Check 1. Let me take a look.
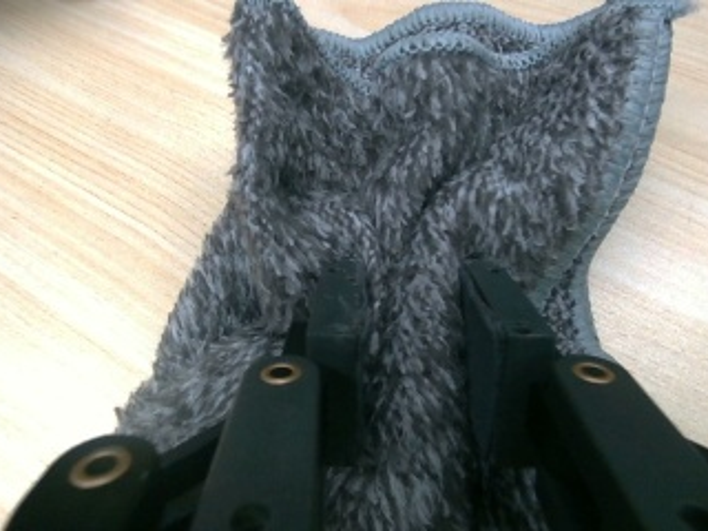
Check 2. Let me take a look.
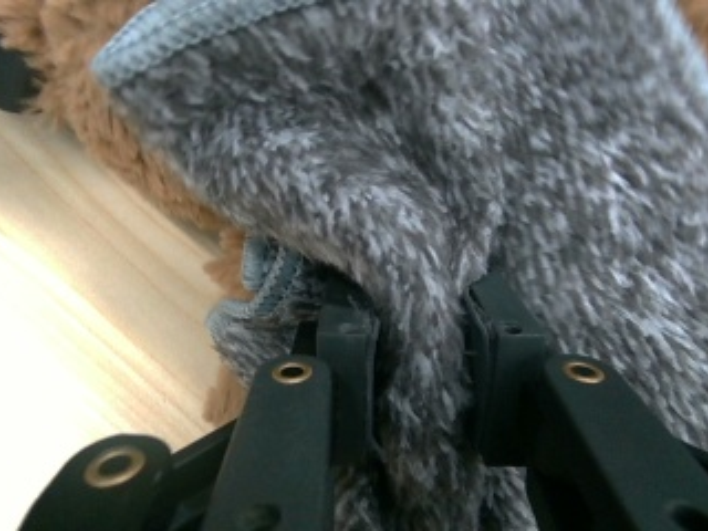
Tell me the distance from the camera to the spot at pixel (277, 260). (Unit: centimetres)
9.5 centimetres.
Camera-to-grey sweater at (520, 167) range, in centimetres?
10.4 centimetres.
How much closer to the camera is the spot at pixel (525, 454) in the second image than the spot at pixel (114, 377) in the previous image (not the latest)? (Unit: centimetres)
4.6 centimetres.
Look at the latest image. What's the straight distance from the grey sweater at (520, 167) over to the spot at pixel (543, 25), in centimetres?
3.0 centimetres.
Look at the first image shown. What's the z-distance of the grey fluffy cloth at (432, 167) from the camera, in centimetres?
11.3 centimetres.
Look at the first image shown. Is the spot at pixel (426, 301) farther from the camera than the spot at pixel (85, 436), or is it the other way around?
The spot at pixel (85, 436).
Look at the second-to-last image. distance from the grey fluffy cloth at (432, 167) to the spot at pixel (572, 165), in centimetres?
3.1 centimetres.
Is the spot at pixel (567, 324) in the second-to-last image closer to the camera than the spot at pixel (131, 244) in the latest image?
Yes.
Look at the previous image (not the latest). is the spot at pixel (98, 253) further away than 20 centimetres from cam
No.
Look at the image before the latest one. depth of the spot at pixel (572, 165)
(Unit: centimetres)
9.6 centimetres.
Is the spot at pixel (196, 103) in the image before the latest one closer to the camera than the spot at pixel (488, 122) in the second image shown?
No.
